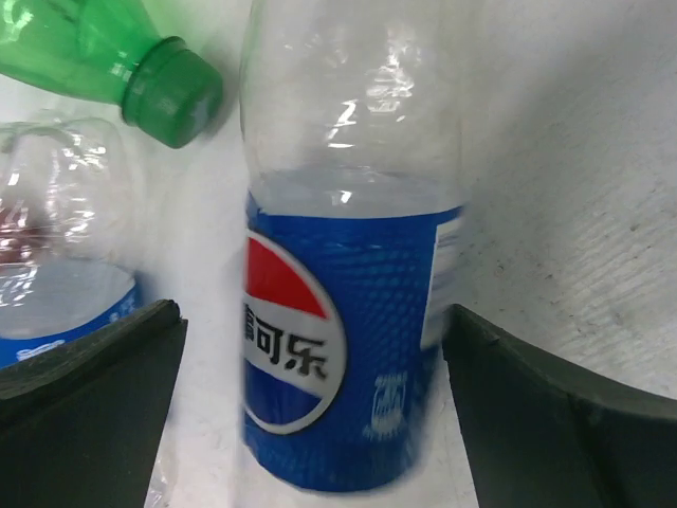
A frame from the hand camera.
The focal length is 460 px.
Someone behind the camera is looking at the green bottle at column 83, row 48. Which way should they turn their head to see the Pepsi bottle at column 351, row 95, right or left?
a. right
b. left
a
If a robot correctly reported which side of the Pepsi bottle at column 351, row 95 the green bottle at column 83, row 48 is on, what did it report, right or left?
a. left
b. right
a
